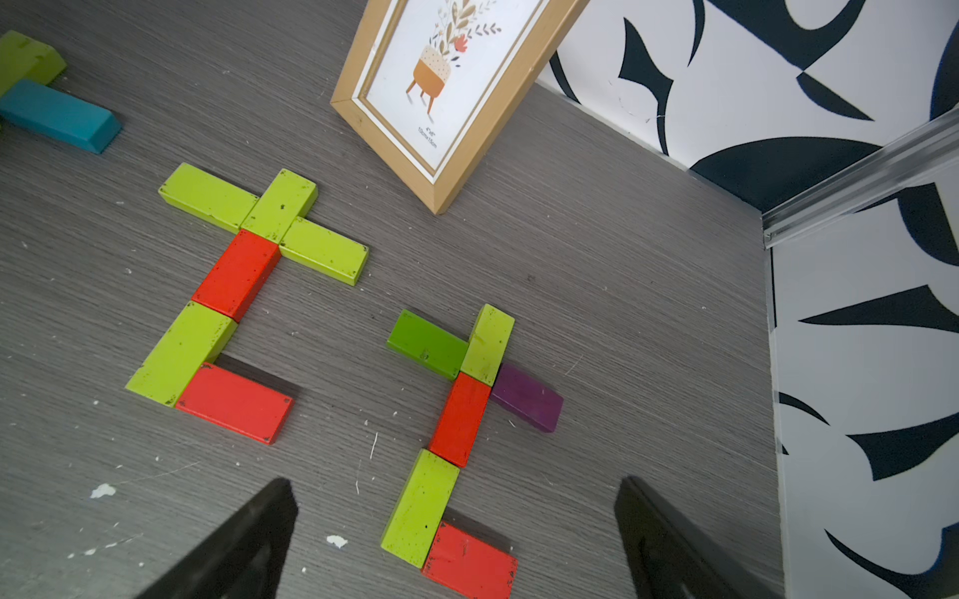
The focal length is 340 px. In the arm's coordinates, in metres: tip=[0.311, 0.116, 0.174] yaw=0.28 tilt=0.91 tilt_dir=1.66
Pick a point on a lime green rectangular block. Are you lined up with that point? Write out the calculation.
Lime green rectangular block: at (417, 512)
Spot straight below the gripper: (410, 475)
Error right in the picture ~ 0.007 m
Error up in the picture ~ -0.021 m
Picture right, in the arm's axes = (cos(yaw), sin(yaw)) = (cos(0.28), sin(0.28)) = (0.961, 0.276)
Picture up, in the arm's axes = (-sin(yaw), cos(yaw)) = (-0.276, 0.961)
Move = error right * picture right + error up * picture up = 0.007 * (0.961, 0.276) + (-0.021) * (-0.276, 0.961) = (0.013, -0.018) m
Goal = tip + move = (0.311, 0.116) + (0.013, -0.018) = (0.324, 0.098) m
Length of the move = sqrt(0.013**2 + (-0.018)**2) = 0.022 m
Lined up (within 0.02 m)? 0.022 >= 0.02, so no
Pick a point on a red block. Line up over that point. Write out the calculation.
Red block: at (225, 398)
Spot straight below the gripper: (410, 475)
Error right in the picture ~ -0.121 m
Error up in the picture ~ 0.041 m
Picture right, in the arm's axes = (cos(yaw), sin(yaw)) = (cos(0.28), sin(0.28)) = (0.961, 0.276)
Picture up, in the arm's axes = (-sin(yaw), cos(yaw)) = (-0.276, 0.961)
Move = error right * picture right + error up * picture up = -0.121 * (0.961, 0.276) + 0.041 * (-0.276, 0.961) = (-0.128, 0.006) m
Goal = tip + move = (0.311, 0.116) + (-0.128, 0.006) = (0.183, 0.122) m
Length of the move = sqrt((-0.128)**2 + 0.006**2) = 0.128 m
Lined up before moving (within 0.02 m)? 0.128 >= 0.02, so no
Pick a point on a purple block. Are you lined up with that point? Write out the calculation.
Purple block: at (521, 394)
Spot straight below the gripper: (410, 475)
Error right in the picture ~ 0.085 m
Error up in the picture ~ 0.056 m
Picture right, in the arm's axes = (cos(yaw), sin(yaw)) = (cos(0.28), sin(0.28)) = (0.961, 0.276)
Picture up, in the arm's axes = (-sin(yaw), cos(yaw)) = (-0.276, 0.961)
Move = error right * picture right + error up * picture up = 0.085 * (0.961, 0.276) + 0.056 * (-0.276, 0.961) = (0.066, 0.077) m
Goal = tip + move = (0.311, 0.116) + (0.066, 0.077) = (0.377, 0.193) m
Length of the move = sqrt(0.066**2 + 0.077**2) = 0.101 m
Lined up (within 0.02 m)? 0.101 >= 0.02, so no
